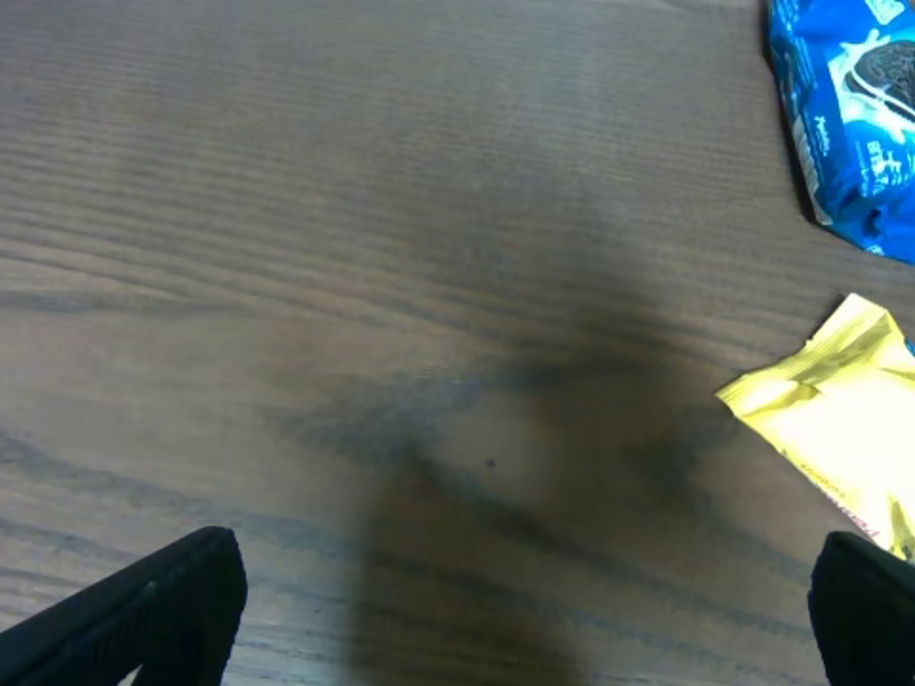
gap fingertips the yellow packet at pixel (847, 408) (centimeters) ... 13
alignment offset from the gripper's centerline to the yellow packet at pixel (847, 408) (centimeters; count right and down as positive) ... 10, 3
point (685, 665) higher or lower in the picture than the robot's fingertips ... lower
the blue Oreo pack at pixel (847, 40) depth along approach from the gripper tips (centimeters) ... 19
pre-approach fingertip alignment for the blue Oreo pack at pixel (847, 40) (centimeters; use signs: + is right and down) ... 12, -7
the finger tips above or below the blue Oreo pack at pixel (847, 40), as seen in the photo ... below
